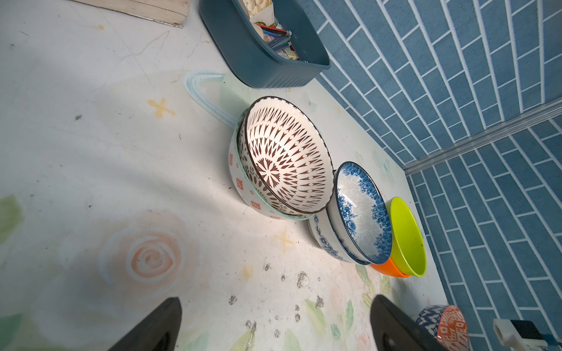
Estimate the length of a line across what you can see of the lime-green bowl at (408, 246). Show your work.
True size ≈ 11.8 cm
Edge pixels: (404, 201), (409, 274)
Size in the image = √((409 − 404)² + (274 − 201)²) = 73 px
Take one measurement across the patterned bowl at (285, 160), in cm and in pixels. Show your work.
True size ≈ 11.2 cm
Edge pixels: (253, 103), (317, 211)
Size in the image = √((317 − 253)² + (211 − 103)²) = 126 px
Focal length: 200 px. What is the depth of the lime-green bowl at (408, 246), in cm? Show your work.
Distance from the camera = focal length × true size ÷ size in the image = 200 × 11.8 ÷ 73 = 32.3 cm
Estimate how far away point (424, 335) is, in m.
0.066
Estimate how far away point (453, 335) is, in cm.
33.7
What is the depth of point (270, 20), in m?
0.351
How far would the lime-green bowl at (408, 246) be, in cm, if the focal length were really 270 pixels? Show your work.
Distance from the camera = focal length × true size ÷ size in the image = 270 × 11.8 ÷ 73 = 43.6 cm
